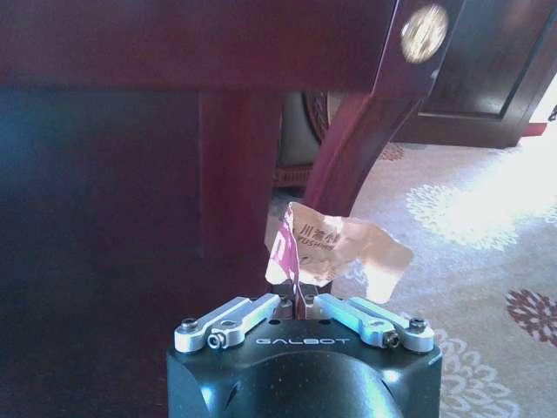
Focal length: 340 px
Operator: In terms of distance from the camera, by what margin does the point at (481, 224) exceed the point at (57, 313), in centimeters? A rough figure will do.
Robot: 61 centimeters
Operator: From the camera's point of view, is the table leg at (349, 165) more than 17 centimeters away?
Robot: yes
Operator: What distance is the point at (294, 135) from the camera at, in centimeters? A rough figure will do.
Robot: 116 centimeters
Operator: Please give distance of the point at (520, 338) from the table leg at (349, 165). Answer in centimeters. A rough figure will do.
Robot: 88 centimeters
Operator: Let me know the depth of the point at (248, 115). Answer in centimeters. A rough figure will do.
Robot: 73 centimeters
Operator: How far away from the viewer does the point at (520, 338) sit, in centimeters? A rough figure will do.
Robot: 94 centimeters
Operator: Next, the distance between the point at (57, 313) and the point at (481, 224). Answer in centimeters. A rough figure will do.
Robot: 147 centimeters
